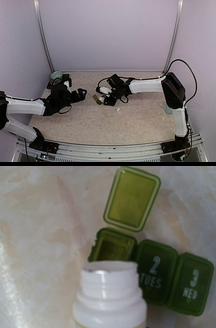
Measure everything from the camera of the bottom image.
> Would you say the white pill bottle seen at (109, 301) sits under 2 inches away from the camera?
no
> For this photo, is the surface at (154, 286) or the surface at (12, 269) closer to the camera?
the surface at (154, 286)
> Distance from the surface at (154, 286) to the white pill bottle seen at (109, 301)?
2.2 inches
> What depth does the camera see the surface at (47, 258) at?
5.3 inches
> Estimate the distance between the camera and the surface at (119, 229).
4.7 inches
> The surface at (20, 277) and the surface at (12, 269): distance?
0.4 inches
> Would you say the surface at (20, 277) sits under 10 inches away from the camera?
yes
